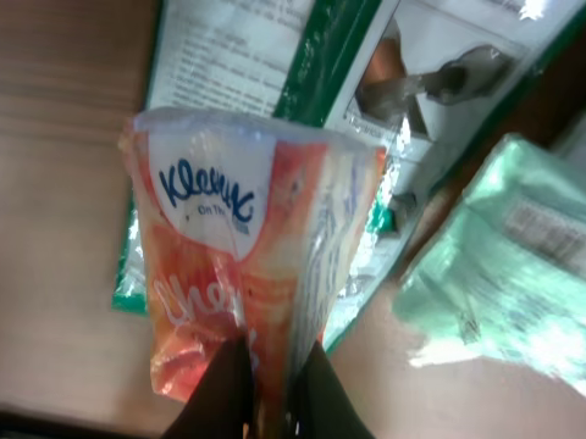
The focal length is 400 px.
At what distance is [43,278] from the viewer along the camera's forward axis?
26.1cm

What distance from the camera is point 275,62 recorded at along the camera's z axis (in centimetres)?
16.4

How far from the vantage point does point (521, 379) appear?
0.875 ft

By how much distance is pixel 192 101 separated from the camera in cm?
17.7

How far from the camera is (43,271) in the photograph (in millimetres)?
256

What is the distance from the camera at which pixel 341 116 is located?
0.158m

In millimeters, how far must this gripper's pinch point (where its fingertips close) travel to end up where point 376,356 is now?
195

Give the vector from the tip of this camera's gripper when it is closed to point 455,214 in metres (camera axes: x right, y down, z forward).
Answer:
(0.069, -0.037, 0.060)

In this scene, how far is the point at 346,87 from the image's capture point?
15.2 cm

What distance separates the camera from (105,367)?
0.319 meters

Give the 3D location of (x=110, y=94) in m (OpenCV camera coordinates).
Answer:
(-0.085, -0.059, 0.179)

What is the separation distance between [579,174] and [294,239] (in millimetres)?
106

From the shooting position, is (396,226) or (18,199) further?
(18,199)

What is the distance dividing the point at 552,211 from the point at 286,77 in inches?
4.29

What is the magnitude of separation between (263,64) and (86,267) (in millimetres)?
178

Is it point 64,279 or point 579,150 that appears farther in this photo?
point 64,279

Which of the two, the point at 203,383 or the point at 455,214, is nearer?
the point at 203,383

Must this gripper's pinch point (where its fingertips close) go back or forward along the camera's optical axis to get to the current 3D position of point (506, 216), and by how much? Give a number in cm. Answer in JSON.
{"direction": "forward", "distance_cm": 4.5}

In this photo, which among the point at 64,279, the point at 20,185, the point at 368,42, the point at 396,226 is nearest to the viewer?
the point at 368,42

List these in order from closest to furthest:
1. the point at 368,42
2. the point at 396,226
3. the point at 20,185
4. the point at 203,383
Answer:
1. the point at 203,383
2. the point at 368,42
3. the point at 396,226
4. the point at 20,185

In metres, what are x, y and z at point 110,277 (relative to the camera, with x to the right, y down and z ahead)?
(-0.121, 0.038, 0.253)

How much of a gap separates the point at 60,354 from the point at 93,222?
0.161 m

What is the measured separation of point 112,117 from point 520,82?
174 millimetres

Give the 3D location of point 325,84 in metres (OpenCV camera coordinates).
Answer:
(0.013, -0.053, 0.158)

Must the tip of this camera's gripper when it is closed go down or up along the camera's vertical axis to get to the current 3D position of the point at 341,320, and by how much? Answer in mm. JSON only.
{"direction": "down", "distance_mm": 28}

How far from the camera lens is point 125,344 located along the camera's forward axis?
296mm

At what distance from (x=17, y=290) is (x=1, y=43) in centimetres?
18.1
